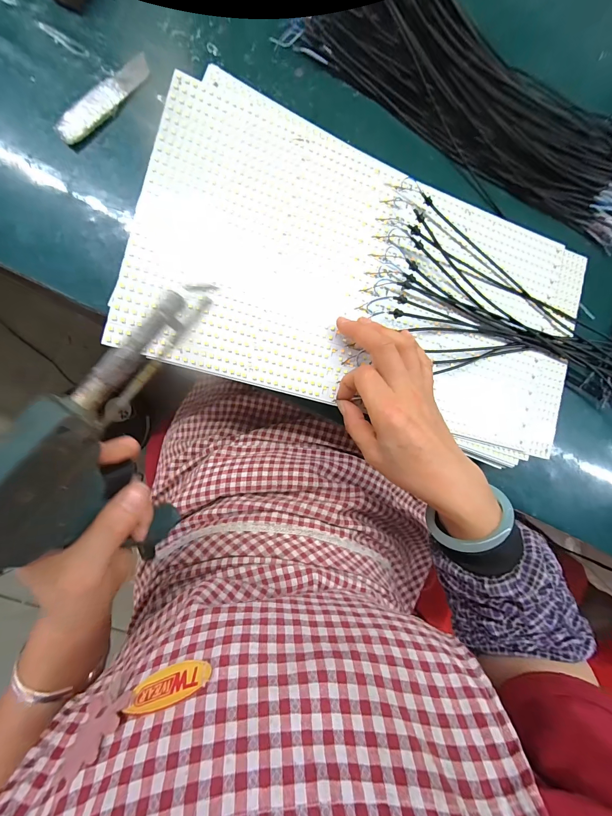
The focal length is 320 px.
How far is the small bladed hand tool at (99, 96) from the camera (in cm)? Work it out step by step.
Opposite edges: (60, 137), (147, 63)
Physical size across the view ≈ 9.8 cm
Apparent size = √((147 − 60)² + (137 − 63)²) = 114 px
Depth = focal length × physical size ÷ apparent size = 320 × 9.8 ÷ 114 = 27.5 cm
